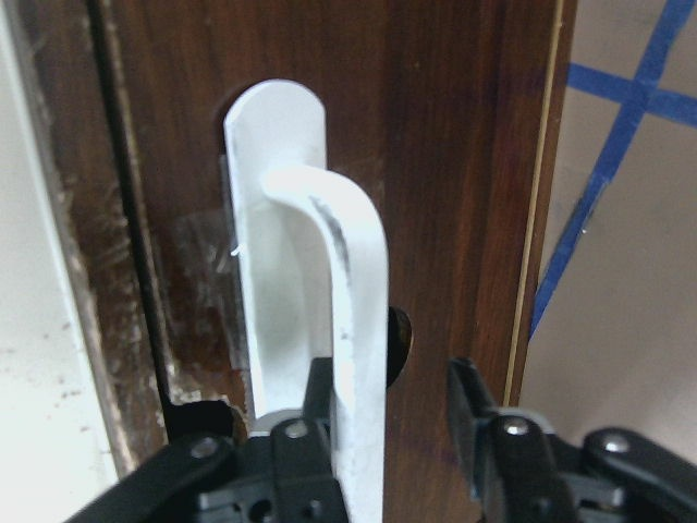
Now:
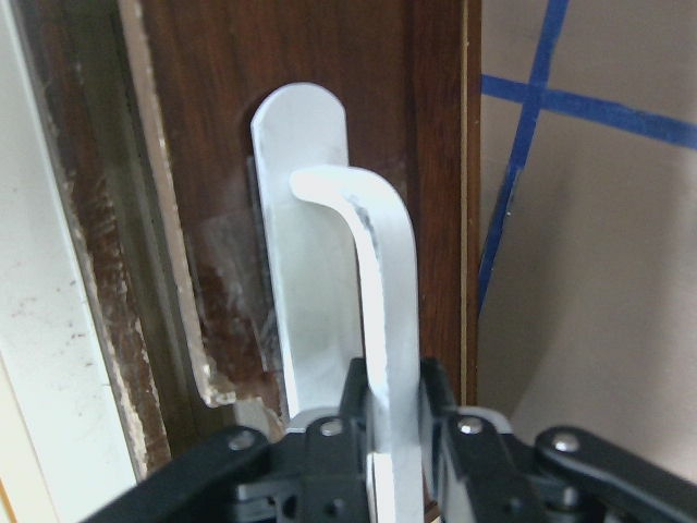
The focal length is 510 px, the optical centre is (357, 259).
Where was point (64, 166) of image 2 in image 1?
[60, 168]
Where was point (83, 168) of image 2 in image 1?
[87, 172]
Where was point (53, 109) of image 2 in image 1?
[47, 84]
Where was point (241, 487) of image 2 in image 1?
on the gripper
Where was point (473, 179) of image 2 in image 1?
[544, 187]
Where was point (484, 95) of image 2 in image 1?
[570, 88]
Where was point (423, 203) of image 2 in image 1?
[491, 215]
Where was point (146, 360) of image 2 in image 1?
[160, 423]
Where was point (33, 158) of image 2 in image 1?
[14, 154]
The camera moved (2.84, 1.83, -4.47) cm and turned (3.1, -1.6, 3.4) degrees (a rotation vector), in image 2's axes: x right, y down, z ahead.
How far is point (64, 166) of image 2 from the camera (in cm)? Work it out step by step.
In image 1: (60, 168)
Lens distortion: small
Corrected for the turn = (60, 168) rotated by (-3.1, 1.6, -3.4) degrees = (77, 214)
Shift in y = 214 − 166 = 48 px
Pixels from centre = 214 − 259 = -45 px
Depth = (focal length × move down − pixels from centre × move ahead) ÷ shift = (510 × 1.83 − (-45) × (-4.47)) ÷ 48 = (933.3 − 201.15) ÷ 48 = 732.15 ÷ 48 = 15.3 cm
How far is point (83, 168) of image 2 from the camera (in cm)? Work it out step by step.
In image 1: (87, 172)
Lens distortion: small
Corrected for the turn = (87, 172) rotated by (-3.1, 1.6, -3.4) degrees = (103, 217)
Shift in y = 217 − 168 = 49 px
Pixels from centre = 217 − 259 = -42 px
Depth = (focal length × move down − pixels from centre × move ahead) ÷ shift = (510 × 1.83 − (-42) × (-4.47)) ÷ 49 = (933.3 − 187.74) ÷ 49 = 745.56 ÷ 49 = 15.2 cm
